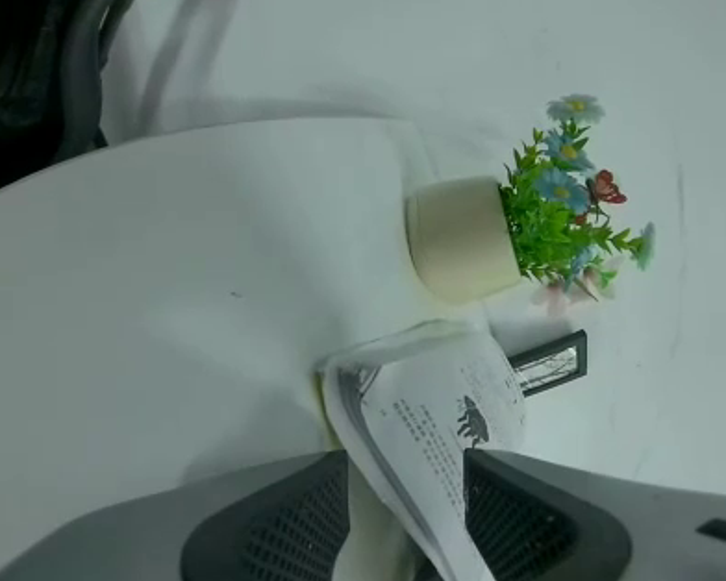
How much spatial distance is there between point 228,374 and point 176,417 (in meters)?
0.021

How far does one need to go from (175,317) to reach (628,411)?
71.3cm

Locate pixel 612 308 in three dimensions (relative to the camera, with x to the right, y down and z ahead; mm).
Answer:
(372, 20, 322)

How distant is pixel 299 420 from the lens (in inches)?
4.14

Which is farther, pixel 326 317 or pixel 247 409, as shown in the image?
pixel 326 317

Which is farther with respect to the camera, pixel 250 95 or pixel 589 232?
pixel 250 95

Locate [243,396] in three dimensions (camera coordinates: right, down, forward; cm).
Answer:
(-4.2, 3.5, 9.0)

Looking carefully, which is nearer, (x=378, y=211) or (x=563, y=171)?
(x=563, y=171)

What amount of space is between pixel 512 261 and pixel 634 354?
0.391 metres

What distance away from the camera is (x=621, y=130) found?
22.1cm

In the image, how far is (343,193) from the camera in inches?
6.50

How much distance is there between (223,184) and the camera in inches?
4.00

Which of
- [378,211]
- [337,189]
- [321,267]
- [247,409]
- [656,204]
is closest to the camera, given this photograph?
[247,409]

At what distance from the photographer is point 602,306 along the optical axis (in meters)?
0.328

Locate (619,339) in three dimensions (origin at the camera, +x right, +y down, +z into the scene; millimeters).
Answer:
(414, 73, 336)

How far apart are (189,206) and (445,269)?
17.4 centimetres

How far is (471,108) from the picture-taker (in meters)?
0.288

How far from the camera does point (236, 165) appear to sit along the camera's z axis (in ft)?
0.354

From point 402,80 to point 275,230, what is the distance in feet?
1.005

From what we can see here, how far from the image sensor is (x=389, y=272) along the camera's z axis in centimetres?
19.1

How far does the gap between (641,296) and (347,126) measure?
0.449m

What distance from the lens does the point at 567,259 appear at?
0.191 meters

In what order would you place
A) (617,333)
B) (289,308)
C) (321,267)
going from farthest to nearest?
(617,333)
(321,267)
(289,308)
